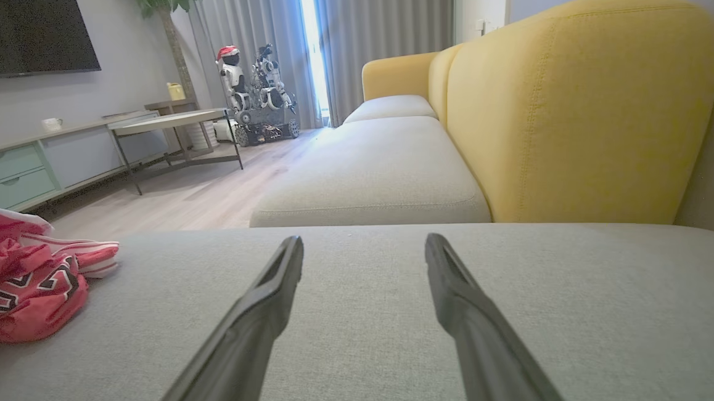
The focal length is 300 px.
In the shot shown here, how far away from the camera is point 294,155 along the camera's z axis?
2683 mm

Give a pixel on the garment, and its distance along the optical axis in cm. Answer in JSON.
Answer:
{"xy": [21, 282], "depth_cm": 33.2}

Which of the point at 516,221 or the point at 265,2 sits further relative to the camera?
the point at 265,2

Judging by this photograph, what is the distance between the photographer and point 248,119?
132.45 inches

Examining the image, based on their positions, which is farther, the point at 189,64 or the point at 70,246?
the point at 189,64

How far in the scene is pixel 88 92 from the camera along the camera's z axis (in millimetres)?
2395

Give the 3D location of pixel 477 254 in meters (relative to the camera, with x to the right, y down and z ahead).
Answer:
(0.149, 0.066, 0.369)

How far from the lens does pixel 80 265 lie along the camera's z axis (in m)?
0.40

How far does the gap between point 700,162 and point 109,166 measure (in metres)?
2.98

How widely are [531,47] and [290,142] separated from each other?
292.4 cm

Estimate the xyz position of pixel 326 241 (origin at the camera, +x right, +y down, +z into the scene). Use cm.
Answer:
(-4.5, 6.2, 44.7)

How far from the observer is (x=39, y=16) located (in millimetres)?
2023

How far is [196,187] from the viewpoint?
2.12 metres

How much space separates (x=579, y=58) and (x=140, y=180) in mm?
2810

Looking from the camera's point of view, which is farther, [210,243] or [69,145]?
[69,145]

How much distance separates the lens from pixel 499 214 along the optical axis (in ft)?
2.08

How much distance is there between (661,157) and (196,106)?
3.52m

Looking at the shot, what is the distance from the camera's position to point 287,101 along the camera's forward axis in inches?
136.06
